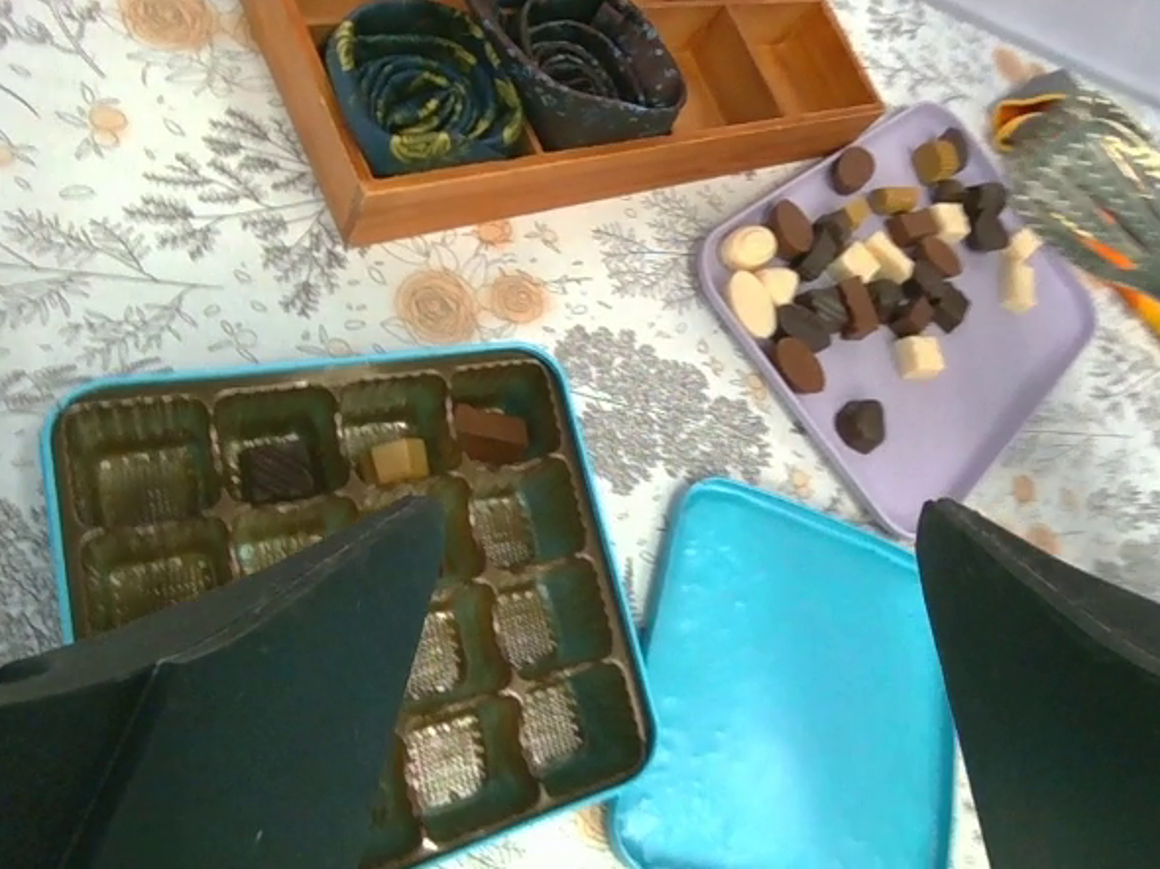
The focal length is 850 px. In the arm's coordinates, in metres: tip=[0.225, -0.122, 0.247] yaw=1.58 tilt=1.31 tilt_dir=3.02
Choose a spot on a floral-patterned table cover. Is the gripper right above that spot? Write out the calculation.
Floral-patterned table cover: pixel (95, 231)
Where the gripper would land: (415, 656)
Offset right in the image ≈ -0.150 m
Offset up in the image ≈ 0.157 m
Image right, in the arm's axes = (cos(yaw), sin(yaw)) = (cos(1.58), sin(1.58)) = (-0.009, 1.000)
Image up, in the arm's axes = (-sin(yaw), cos(yaw)) = (-1.000, -0.009)
Move = offset right × image right + offset up × image up = -0.150 × (-0.009, 1.000) + 0.157 × (-1.000, -0.009) = (-0.156, -0.151) m
Goal = tip + move = (0.225, -0.122) + (-0.156, -0.151) = (0.069, -0.273) m
Distance to move = √((-0.156)² + (-0.151)²) = 0.217 m
Lined up (within 0.02 m)? 0.217 ≥ 0.02, so no
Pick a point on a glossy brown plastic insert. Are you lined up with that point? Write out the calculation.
Glossy brown plastic insert: pixel (523, 712)
Where the gripper would land: (415, 656)
Offset right in the image ≈ 0.036 m
Offset up in the image ≈ -0.022 m
Image right, in the arm's axes = (cos(yaw), sin(yaw)) = (cos(1.58), sin(1.58)) = (-0.009, 1.000)
Image up, in the arm's axes = (-sin(yaw), cos(yaw)) = (-1.000, -0.009)
Move = offset right × image right + offset up × image up = 0.036 × (-0.009, 1.000) + (-0.022) × (-1.000, -0.009) = (0.022, 0.036) m
Goal = tip + move = (0.225, -0.122) + (0.022, 0.036) = (0.247, -0.086) m
Distance to move = √(0.022² + 0.036²) = 0.042 m
Lined up (within 0.02 m)? 0.042 ≥ 0.02, so no
